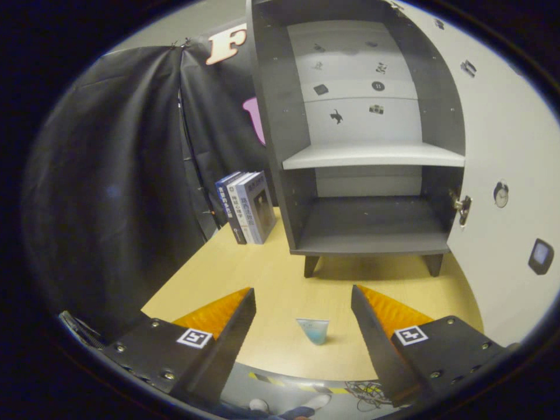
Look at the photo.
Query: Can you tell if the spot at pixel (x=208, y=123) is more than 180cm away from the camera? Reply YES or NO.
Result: NO
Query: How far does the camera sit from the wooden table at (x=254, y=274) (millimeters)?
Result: The depth is 533mm.
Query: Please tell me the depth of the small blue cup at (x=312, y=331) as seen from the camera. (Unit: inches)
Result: Its depth is about 9.4in.
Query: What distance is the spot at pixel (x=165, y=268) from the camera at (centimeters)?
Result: That's 85.1cm.
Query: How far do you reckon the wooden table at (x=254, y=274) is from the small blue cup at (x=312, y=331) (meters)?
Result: Straight line: 0.319m.
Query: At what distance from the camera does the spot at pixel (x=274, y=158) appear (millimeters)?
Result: 325mm or so.
